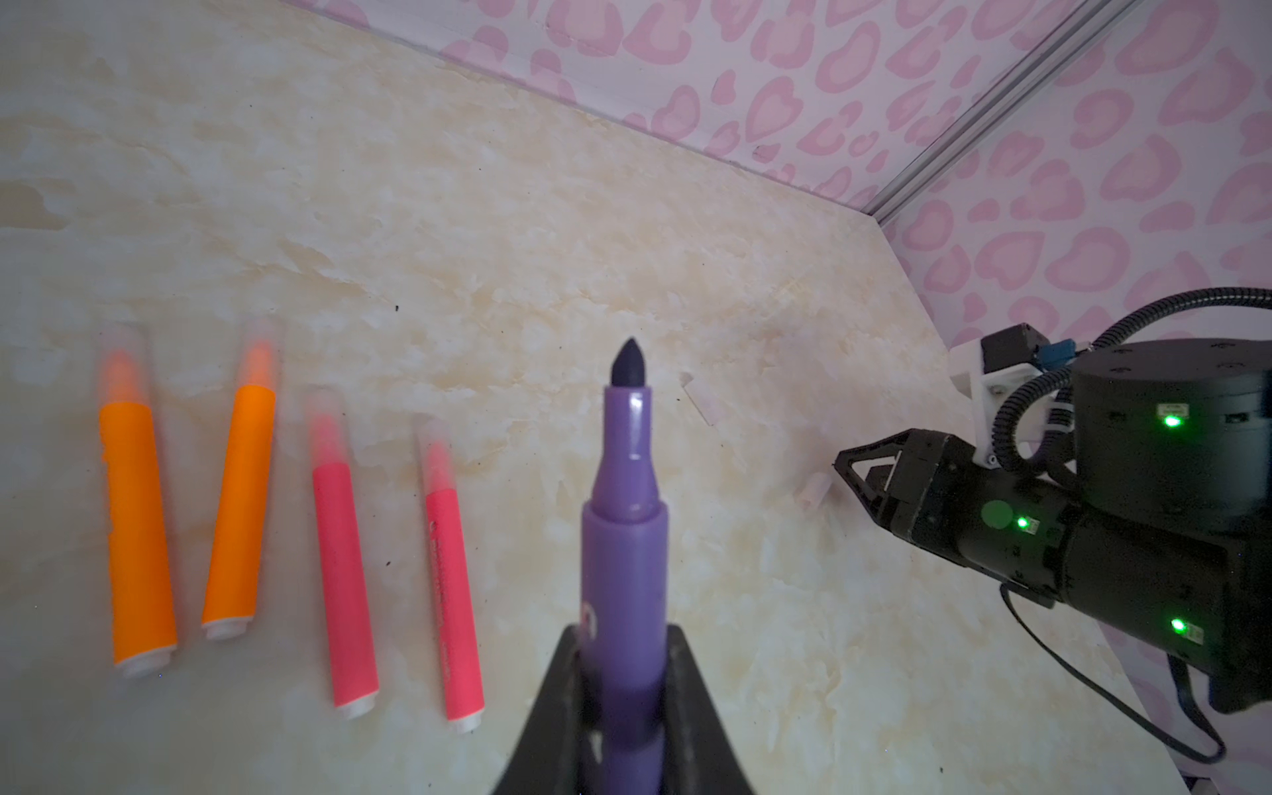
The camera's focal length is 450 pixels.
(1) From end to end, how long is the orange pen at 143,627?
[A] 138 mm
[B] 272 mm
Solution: [A]
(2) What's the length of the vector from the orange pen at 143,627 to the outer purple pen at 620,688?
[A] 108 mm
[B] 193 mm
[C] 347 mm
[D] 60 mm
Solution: [B]
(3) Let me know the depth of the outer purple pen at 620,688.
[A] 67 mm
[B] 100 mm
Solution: [A]
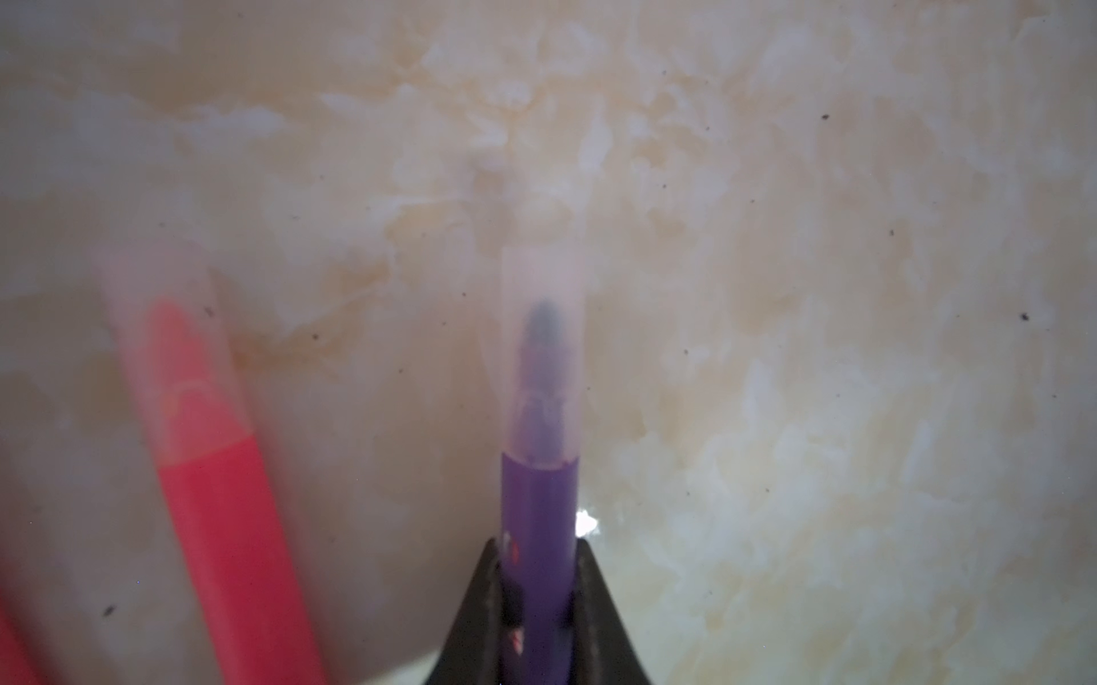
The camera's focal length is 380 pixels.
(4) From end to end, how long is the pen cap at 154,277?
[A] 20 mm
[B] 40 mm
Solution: [B]
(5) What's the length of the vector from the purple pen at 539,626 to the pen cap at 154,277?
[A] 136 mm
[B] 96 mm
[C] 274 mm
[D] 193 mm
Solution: [B]
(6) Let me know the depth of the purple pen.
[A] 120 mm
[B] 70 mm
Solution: [B]
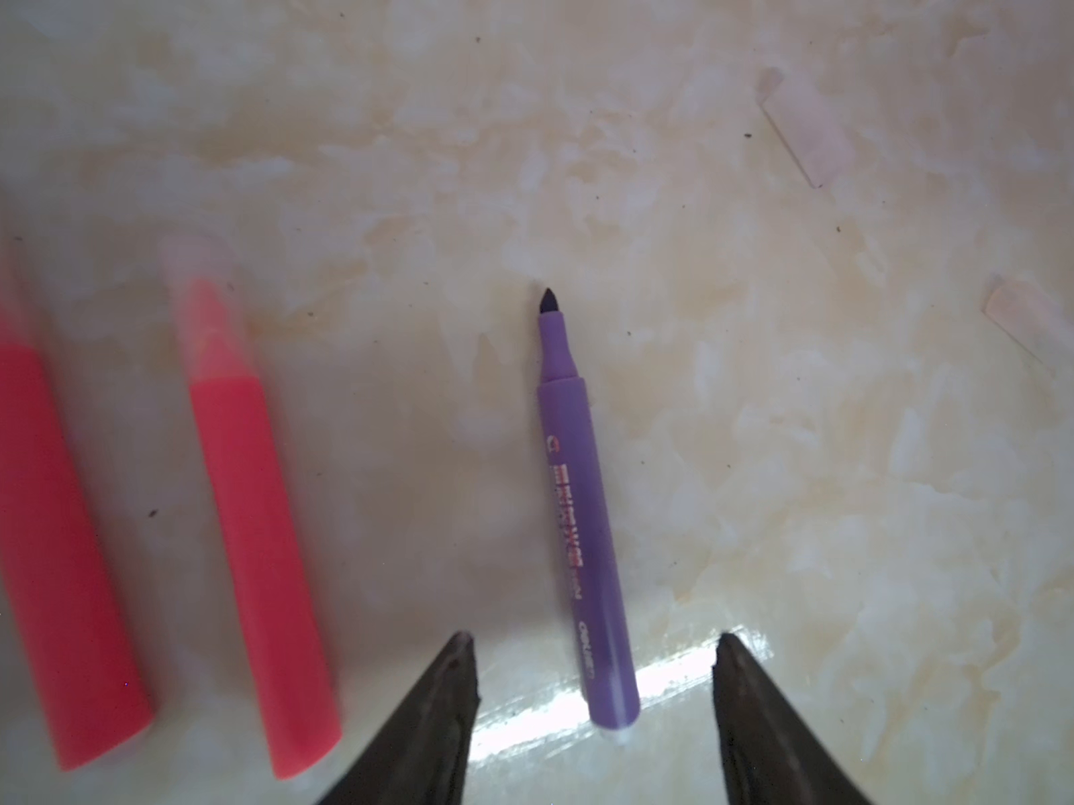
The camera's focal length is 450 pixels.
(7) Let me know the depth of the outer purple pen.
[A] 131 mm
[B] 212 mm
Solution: [A]
